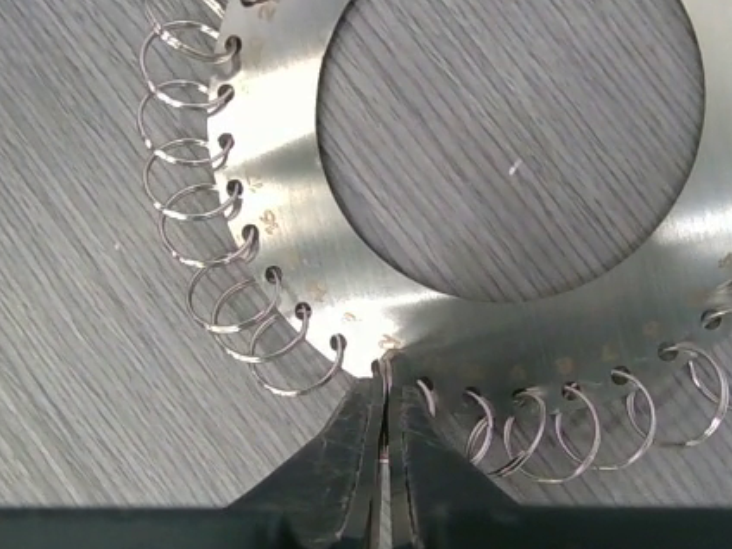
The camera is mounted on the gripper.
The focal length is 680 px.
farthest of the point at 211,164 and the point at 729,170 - the point at 211,164
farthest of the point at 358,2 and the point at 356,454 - the point at 358,2
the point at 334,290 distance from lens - 0.163 metres
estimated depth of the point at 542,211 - 0.153 metres
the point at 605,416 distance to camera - 0.150 metres
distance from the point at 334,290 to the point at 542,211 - 0.052 metres
